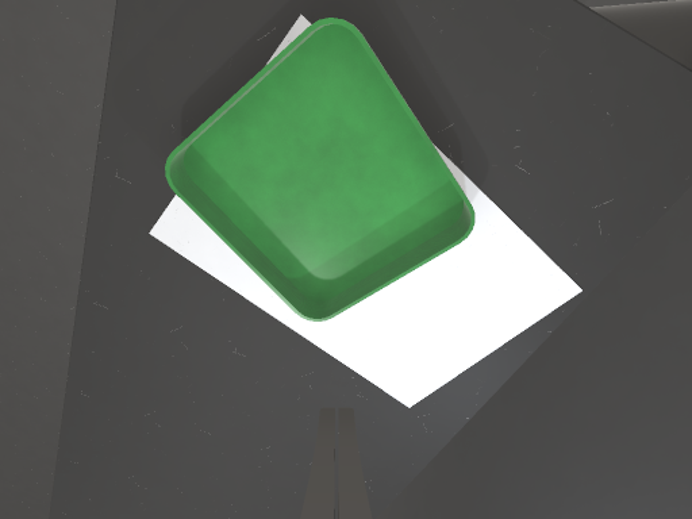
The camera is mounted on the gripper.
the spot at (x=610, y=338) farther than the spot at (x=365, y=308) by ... 10.4 cm.
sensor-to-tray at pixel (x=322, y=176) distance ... 43.6 cm.
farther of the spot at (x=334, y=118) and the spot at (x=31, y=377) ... The spot at (x=31, y=377).
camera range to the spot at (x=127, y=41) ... 38.1 cm.
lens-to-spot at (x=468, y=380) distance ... 58.8 cm.
